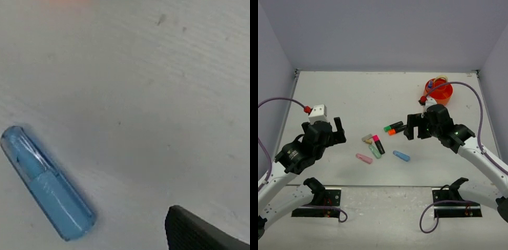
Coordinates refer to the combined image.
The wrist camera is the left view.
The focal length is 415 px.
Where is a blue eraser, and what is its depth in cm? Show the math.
Pixel: (48, 183)
Endpoints: (6, 129), (84, 233)
Span in the image = sqrt((84 - 6)**2 + (233 - 129)**2) = 130 px
Real span ~ 8.4 cm
Distance = focal length * real span / span in the image = 415 * 8.4 / 130 = 26.8 cm
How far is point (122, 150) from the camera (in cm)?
26.6
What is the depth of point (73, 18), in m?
0.258
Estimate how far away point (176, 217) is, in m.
0.134
